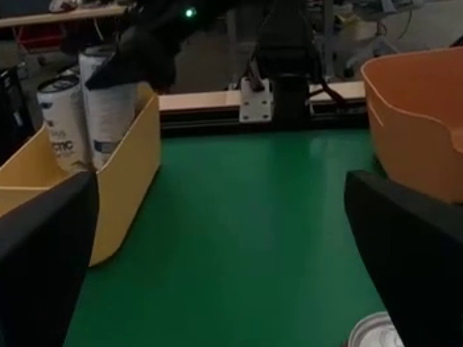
Input: my fingertips and the white can at <60, 91>: how far apart? (in cm) Answer in JSON.
Output: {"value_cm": 43.8}
